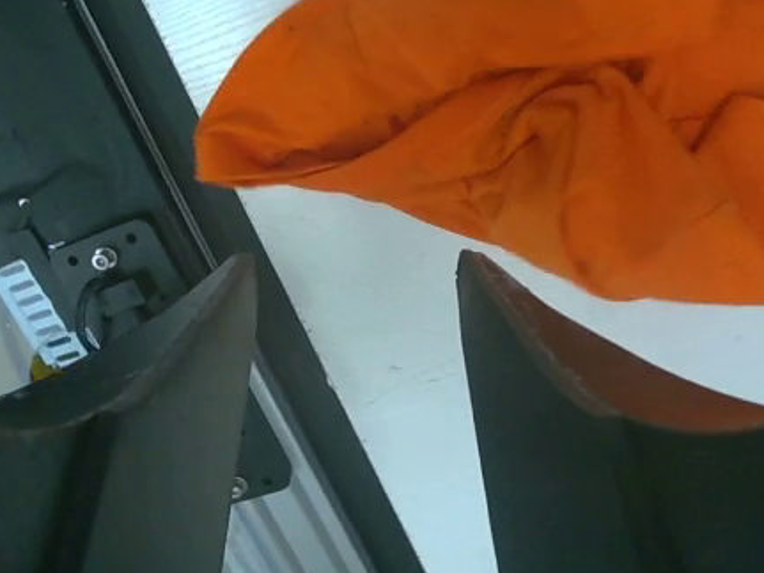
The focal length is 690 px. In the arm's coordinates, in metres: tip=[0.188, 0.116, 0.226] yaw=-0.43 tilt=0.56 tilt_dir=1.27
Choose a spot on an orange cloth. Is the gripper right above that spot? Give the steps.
Orange cloth: pixel (649, 22)
Where the gripper would land: (392, 100)
Offset right in the image ~ 0.114 m
Offset up in the image ~ 0.037 m
Image right, in the arm's axes = (cos(yaw), sin(yaw)) = (cos(-0.43), sin(-0.43)) = (0.909, -0.417)
Image up, in the arm's axes = (-sin(yaw), cos(yaw)) = (0.417, 0.909)
Move = offset right * image right + offset up * image up = 0.114 * (0.909, -0.417) + 0.037 * (0.417, 0.909) = (0.119, -0.014) m
New position = tip + move = (0.188, 0.116) + (0.119, -0.014) = (0.307, 0.102) m
Distance to move = sqrt(0.119**2 + (-0.014)**2) = 0.120 m
Lined up (within 0.02 m)? 0.120 >= 0.02, so no
